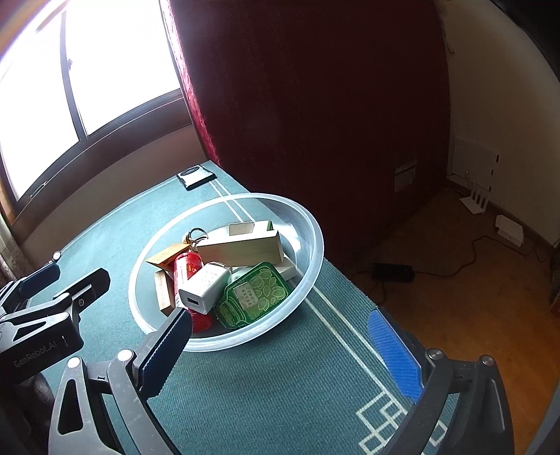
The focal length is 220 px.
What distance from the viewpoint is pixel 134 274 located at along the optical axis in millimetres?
216

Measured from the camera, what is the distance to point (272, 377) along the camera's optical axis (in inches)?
5.89

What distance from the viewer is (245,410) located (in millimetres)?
130

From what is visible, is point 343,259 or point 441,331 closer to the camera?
point 441,331

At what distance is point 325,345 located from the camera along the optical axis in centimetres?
16.3

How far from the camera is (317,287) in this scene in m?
0.207

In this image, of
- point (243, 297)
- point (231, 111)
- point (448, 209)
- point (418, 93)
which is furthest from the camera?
point (448, 209)

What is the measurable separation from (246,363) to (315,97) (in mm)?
705

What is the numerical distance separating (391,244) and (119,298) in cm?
119.6

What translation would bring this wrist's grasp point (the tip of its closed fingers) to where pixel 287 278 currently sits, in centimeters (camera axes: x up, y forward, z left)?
(0.5, 8.3, -0.5)

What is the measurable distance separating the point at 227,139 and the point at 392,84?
0.794 m

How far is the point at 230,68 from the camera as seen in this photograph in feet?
1.323

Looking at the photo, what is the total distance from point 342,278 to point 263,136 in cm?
49.4

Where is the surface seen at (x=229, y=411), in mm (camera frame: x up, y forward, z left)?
(-129, 130, 41)

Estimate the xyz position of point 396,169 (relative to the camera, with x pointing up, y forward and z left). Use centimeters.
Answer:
(38.0, 91.3, -56.5)

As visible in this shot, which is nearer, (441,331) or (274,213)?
(274,213)

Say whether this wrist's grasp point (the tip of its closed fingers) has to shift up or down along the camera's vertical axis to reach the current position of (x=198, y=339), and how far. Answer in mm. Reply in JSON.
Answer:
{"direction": "down", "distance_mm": 33}

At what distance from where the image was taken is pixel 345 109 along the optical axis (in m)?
0.626

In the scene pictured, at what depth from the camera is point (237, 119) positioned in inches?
19.38

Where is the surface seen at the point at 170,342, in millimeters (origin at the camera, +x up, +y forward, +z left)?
(-42, 80, 49)

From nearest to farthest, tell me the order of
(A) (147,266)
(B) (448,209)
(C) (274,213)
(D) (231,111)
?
1. (A) (147,266)
2. (C) (274,213)
3. (D) (231,111)
4. (B) (448,209)

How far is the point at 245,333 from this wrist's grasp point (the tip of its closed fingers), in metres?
0.039

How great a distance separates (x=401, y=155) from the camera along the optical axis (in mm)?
893

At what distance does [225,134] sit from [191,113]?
209 millimetres

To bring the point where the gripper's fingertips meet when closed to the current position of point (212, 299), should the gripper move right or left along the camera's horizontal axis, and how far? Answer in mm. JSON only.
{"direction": "left", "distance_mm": 59}

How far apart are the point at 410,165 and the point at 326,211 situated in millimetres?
649
